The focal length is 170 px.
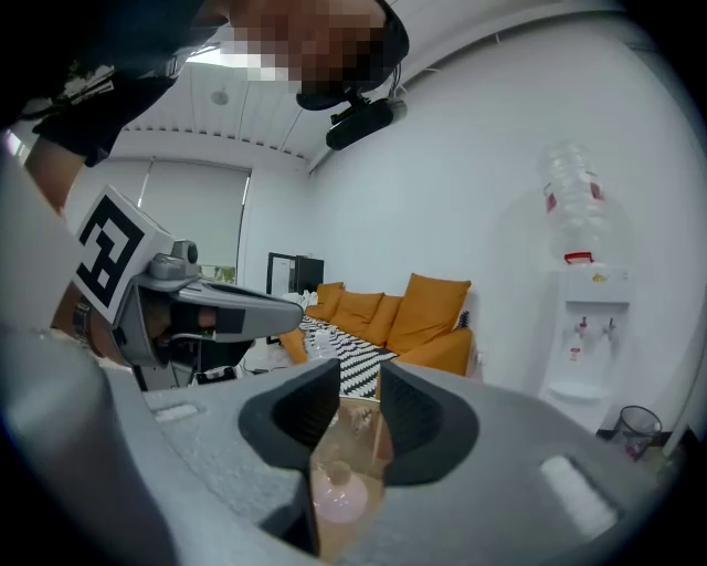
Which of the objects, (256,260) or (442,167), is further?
(256,260)

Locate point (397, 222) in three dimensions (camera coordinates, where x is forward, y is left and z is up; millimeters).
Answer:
(1340, -329, 469)

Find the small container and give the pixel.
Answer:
[336,491]

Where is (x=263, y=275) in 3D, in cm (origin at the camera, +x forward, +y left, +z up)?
(249.5, 153.7, 4.4)

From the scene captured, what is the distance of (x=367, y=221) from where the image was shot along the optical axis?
1638 mm

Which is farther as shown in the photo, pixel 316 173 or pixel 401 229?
pixel 316 173

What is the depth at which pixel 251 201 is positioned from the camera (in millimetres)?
2340

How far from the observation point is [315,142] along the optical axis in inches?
89.14

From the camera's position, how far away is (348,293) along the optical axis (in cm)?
159.2

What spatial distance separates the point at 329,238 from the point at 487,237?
6.056 feet

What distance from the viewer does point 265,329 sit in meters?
0.12

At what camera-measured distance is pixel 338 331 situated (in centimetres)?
124.7

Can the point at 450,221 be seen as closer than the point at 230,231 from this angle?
Yes

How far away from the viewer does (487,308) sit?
2.595 feet

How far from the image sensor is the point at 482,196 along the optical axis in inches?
31.68

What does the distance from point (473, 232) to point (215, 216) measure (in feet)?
11.01

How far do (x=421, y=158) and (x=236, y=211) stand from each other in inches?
111.13

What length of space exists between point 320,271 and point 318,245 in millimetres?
438
